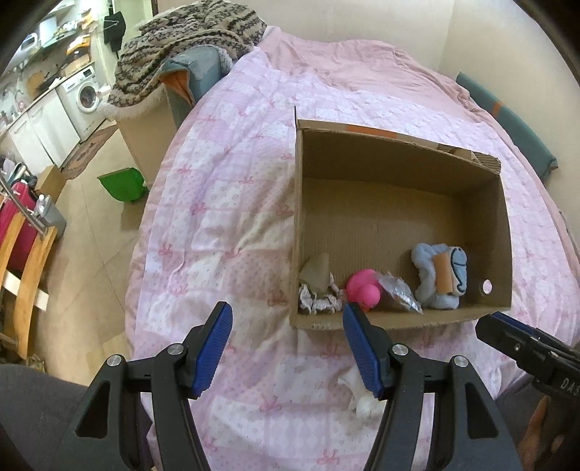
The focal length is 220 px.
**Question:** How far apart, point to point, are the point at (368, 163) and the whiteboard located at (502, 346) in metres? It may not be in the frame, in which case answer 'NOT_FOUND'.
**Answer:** NOT_FOUND

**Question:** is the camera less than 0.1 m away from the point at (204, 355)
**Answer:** Yes.

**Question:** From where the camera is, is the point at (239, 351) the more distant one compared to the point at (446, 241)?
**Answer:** No.

